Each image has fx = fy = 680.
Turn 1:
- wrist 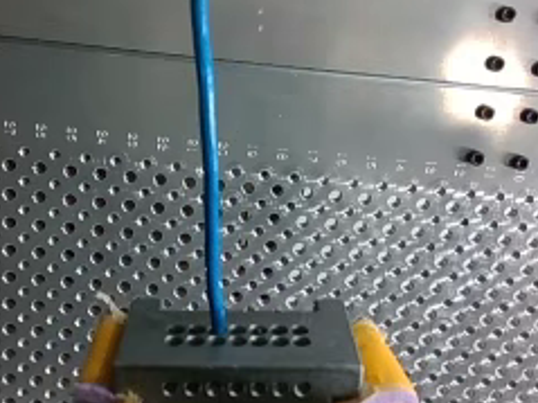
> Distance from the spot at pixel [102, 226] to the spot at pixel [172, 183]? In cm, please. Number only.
5.8
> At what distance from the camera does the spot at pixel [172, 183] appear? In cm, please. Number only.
45.6
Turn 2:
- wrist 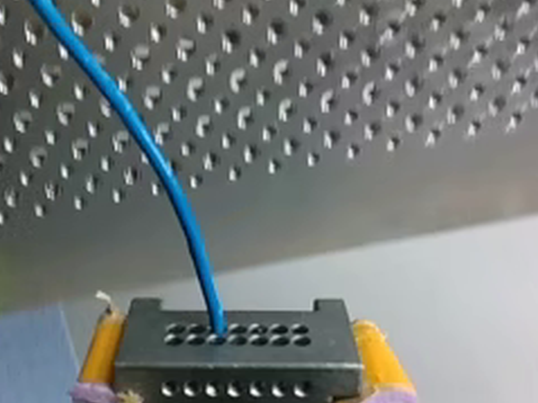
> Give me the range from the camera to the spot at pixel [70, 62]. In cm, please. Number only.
29.0
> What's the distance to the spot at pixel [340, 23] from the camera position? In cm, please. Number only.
29.8
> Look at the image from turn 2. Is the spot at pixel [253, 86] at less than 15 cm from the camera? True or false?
false
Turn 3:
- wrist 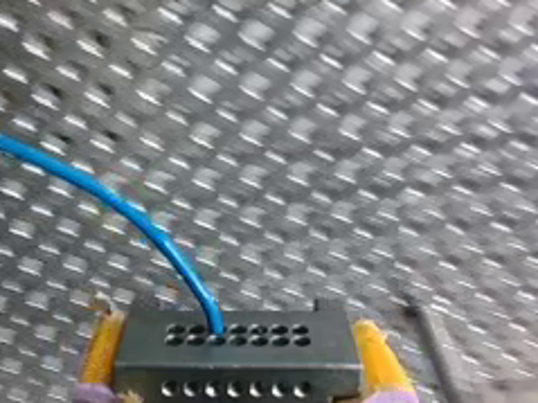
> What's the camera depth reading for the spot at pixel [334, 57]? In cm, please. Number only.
25.6
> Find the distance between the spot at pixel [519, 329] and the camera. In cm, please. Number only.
32.9
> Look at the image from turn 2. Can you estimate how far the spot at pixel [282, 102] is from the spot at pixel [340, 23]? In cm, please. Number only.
4.3
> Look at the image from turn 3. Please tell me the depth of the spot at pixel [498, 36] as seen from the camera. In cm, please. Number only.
25.7
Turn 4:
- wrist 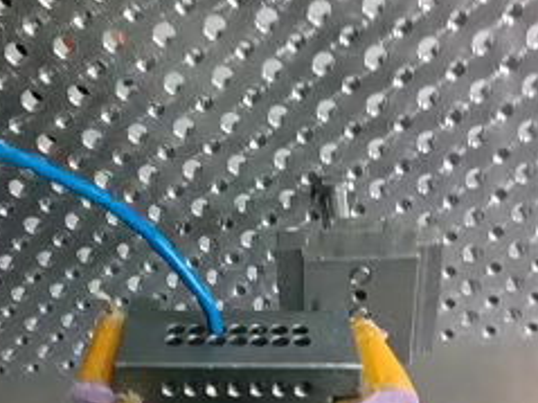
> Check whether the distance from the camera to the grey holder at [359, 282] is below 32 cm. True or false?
true
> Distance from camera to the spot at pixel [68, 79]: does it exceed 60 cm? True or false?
false
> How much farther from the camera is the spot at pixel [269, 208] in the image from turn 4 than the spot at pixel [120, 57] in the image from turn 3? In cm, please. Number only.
4.6
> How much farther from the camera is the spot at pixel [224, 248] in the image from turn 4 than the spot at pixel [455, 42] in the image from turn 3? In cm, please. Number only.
5.0
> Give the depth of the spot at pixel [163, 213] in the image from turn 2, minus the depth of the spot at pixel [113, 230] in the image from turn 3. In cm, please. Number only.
6.2
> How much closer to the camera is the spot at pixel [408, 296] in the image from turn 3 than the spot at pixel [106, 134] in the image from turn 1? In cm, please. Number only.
13.2
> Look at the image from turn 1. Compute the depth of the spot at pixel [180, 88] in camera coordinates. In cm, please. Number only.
44.1
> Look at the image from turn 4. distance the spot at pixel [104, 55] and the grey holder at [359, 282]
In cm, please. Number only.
14.2
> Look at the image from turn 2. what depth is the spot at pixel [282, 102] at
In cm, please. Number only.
31.8
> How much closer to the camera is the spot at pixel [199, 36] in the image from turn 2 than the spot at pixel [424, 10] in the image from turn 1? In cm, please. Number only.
14.6
